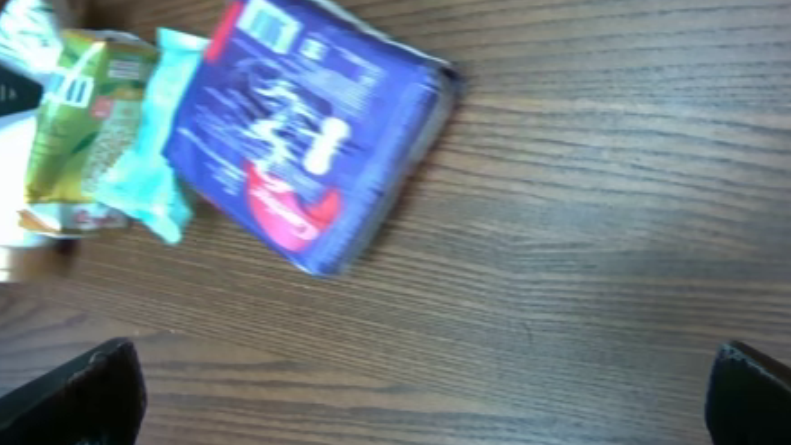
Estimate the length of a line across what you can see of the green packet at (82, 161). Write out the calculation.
Actual size: about 13.2 cm
Edge pixels: (69, 234), (107, 31)
Apparent size = sqrt((107 - 69)^2 + (234 - 31)^2) = 207 px
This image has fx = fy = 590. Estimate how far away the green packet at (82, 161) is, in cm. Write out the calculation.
Distance = focal length * actual size / apparent size = 590 * 13.2 / 207 = 37.6 cm
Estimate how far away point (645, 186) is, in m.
0.29
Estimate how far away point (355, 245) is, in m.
0.33
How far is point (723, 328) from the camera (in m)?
0.27
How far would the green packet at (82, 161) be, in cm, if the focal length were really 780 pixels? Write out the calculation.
Distance = focal length * actual size / apparent size = 780 * 13.2 / 207 = 49.7 cm
